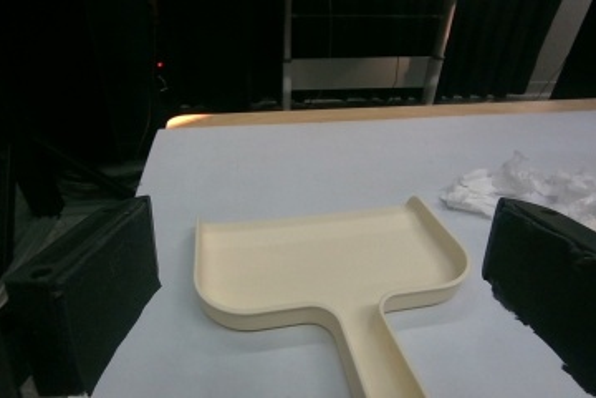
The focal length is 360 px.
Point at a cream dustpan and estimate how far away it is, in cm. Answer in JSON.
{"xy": [328, 269], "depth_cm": 24.1}
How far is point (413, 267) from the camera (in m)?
0.24
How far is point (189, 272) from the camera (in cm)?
23.9
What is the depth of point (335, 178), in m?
0.34
